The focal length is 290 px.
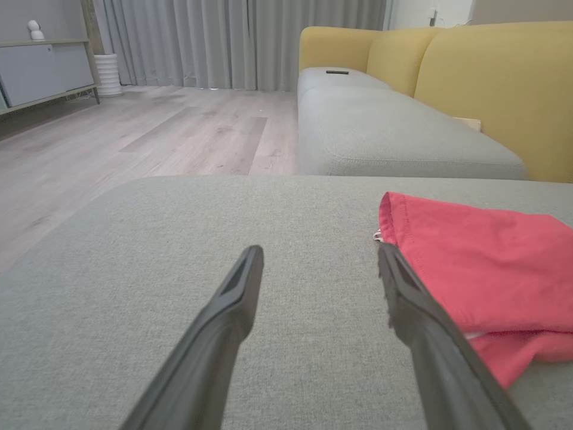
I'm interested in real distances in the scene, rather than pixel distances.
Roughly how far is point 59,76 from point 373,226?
2.752m

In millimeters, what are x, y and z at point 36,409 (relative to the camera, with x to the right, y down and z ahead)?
(-156, 122, 183)

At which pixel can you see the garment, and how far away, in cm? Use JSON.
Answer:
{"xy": [510, 268], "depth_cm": 22.9}

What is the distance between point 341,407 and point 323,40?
9.688ft

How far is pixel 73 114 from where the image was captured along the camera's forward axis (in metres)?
2.372

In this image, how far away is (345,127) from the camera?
2.671 ft

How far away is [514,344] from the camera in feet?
0.590

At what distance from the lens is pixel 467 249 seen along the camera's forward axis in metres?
0.243

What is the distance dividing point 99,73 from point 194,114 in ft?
3.653

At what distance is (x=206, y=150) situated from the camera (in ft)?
5.600

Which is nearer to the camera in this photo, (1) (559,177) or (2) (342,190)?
(2) (342,190)

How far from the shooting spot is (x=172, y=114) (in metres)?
2.405

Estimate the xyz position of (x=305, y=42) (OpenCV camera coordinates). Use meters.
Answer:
(0.176, -1.546, 2.639)

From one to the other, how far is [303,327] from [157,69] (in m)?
4.105

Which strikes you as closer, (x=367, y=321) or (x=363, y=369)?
(x=363, y=369)

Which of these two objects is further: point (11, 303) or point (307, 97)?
point (307, 97)

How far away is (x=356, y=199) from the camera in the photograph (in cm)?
38.9

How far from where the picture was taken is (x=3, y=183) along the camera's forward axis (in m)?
1.323
